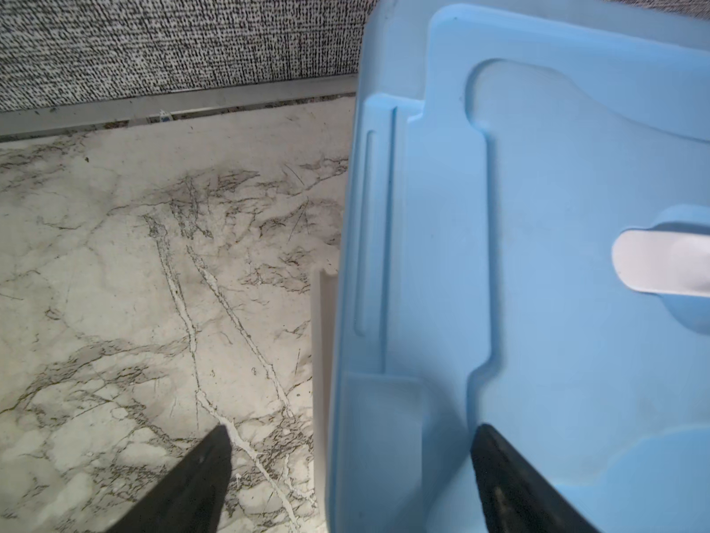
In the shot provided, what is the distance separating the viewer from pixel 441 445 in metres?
0.095

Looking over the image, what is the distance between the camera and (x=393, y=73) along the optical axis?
0.372ft

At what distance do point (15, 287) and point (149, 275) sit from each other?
9.9 cm

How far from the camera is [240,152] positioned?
0.954 ft

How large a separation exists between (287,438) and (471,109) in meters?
0.258

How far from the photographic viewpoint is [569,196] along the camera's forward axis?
0.409 feet

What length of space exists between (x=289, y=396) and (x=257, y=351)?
0.153 feet

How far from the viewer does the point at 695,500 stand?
0.111m

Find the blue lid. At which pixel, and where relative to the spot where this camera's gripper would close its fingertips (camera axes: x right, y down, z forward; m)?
(558, 323), offset (0.078, -0.033, 0.020)

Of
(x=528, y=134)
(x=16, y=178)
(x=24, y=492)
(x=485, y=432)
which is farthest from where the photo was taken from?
(x=16, y=178)

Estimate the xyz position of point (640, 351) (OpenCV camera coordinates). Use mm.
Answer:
(111, 31, 116)

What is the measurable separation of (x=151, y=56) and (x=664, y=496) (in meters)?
0.433

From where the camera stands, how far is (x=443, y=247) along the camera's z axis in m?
0.108

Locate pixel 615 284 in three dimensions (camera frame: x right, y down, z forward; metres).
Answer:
(0.104, 0.007, 0.120)

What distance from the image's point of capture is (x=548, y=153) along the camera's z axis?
0.127 metres

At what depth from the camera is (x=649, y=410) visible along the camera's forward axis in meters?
0.113

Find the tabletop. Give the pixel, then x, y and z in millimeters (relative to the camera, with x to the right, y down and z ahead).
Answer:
(119, 276), at (-203, 9, 252)

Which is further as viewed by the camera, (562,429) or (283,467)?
(283,467)

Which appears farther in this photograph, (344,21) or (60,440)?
(344,21)
